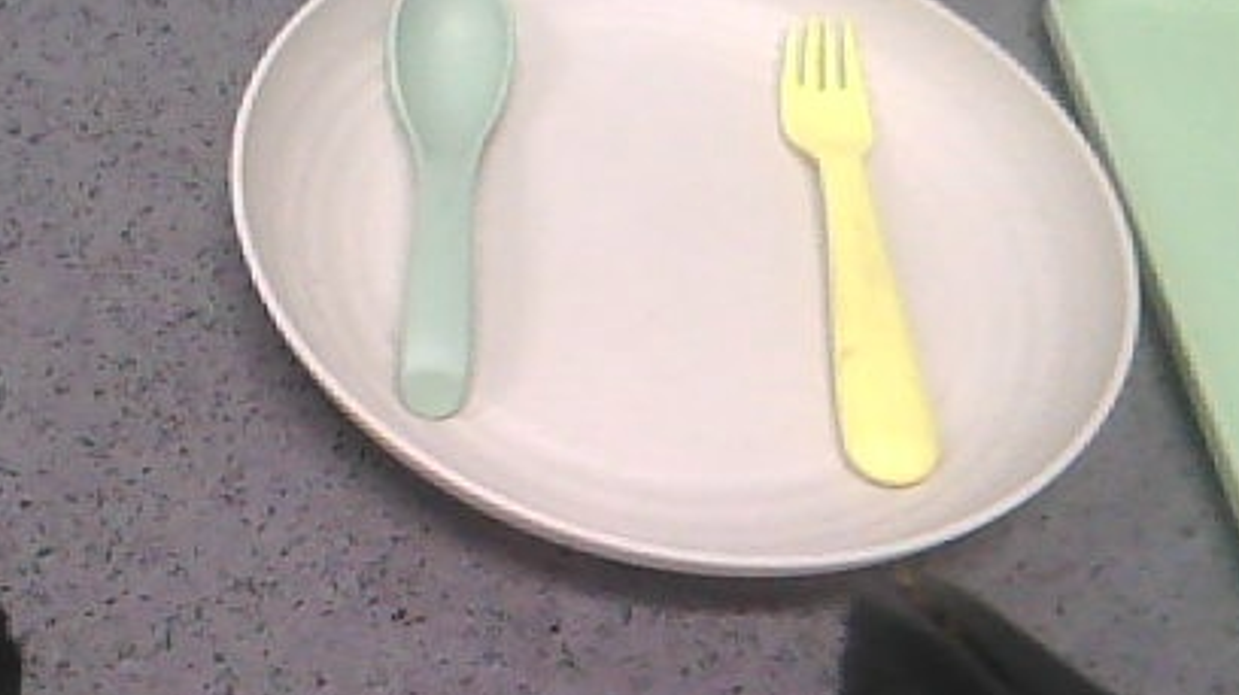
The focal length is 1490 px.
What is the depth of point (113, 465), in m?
0.34
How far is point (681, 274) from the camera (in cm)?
39.3
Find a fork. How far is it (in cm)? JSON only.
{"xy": [888, 423], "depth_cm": 35.2}
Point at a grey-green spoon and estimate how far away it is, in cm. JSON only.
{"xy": [447, 50], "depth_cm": 41.5}
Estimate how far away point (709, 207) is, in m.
0.41
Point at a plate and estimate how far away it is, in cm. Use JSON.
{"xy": [645, 423], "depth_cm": 35.9}
